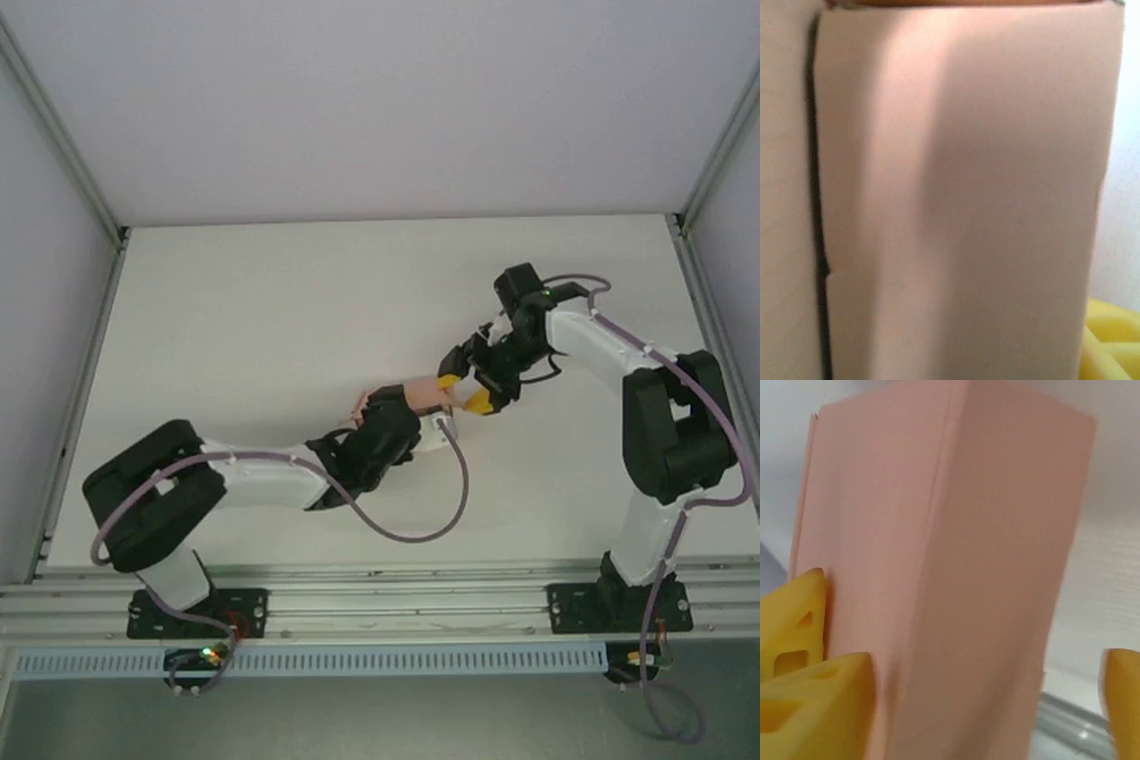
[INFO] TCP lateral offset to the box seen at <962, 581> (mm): left by 6
